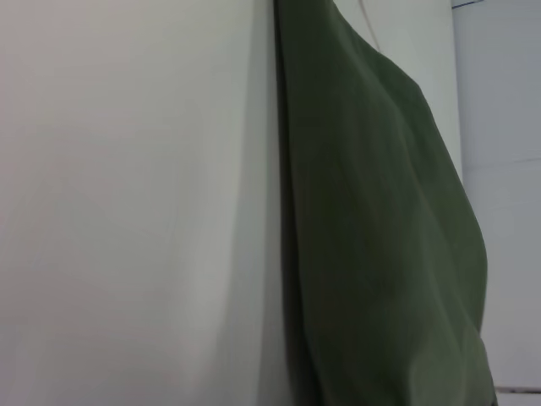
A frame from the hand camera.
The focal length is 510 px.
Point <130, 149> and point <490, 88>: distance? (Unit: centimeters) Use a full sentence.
The 3D distance between point <130, 149> and point <490, 88> comes to 97.6 centimeters.
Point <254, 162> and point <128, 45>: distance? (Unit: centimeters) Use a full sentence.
The 3D distance between point <254, 162> and point <128, 45> comes to 7.4 centimeters.
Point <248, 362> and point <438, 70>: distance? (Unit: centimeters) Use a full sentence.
The 3D distance between point <248, 362> and point <438, 70> comes to 68.8 centimeters.
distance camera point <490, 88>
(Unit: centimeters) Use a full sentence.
Point <490, 88> has a depth from the camera of 97.5 centimeters.
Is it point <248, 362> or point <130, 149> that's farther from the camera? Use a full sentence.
As for point <248, 362> and point <130, 149>, the farther away is point <248, 362>.
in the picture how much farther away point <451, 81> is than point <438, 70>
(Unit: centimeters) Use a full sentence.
Along the depth axis, point <451, 81> lies beyond point <438, 70> by 15.1 centimeters.
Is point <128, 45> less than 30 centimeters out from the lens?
Yes.
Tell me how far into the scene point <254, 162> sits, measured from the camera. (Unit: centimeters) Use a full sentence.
Along the camera's viewing axis, point <254, 162> is 20.4 centimeters out.
